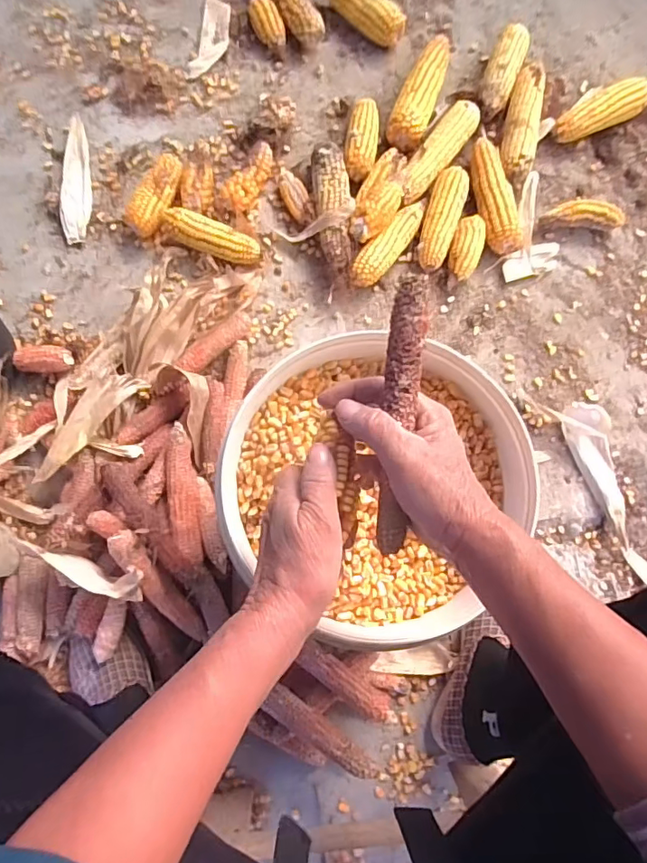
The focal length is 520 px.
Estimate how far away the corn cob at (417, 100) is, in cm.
73.7
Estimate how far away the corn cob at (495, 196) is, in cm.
71.6
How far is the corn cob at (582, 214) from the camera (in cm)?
72.0
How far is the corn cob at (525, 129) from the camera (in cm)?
73.8
